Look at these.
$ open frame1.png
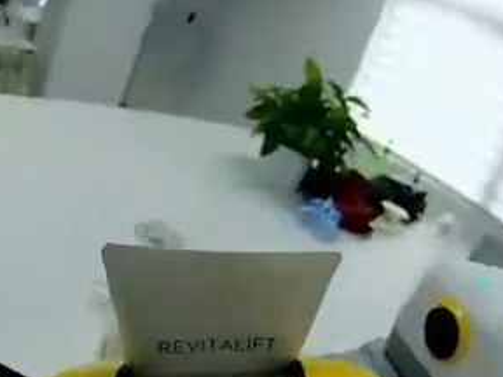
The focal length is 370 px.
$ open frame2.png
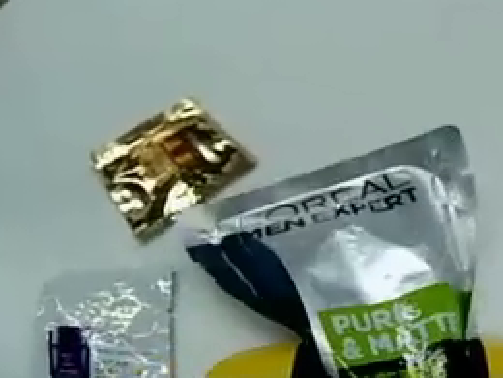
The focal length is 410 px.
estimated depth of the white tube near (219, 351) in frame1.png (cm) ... 9.1
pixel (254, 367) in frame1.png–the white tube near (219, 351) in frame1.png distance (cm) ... 1.3
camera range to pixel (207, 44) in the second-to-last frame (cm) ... 300.1
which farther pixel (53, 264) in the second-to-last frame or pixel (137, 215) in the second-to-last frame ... pixel (137, 215) in the second-to-last frame
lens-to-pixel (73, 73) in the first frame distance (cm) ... 251.0
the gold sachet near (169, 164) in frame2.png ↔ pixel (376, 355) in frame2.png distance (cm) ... 13.3
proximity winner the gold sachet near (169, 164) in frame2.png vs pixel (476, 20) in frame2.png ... gold sachet near (169, 164) in frame2.png
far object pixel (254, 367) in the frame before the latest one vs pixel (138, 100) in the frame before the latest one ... pixel (138, 100) in the frame before the latest one
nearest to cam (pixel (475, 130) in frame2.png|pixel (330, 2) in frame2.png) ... pixel (475, 130) in frame2.png
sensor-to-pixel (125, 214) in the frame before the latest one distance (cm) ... 61.3
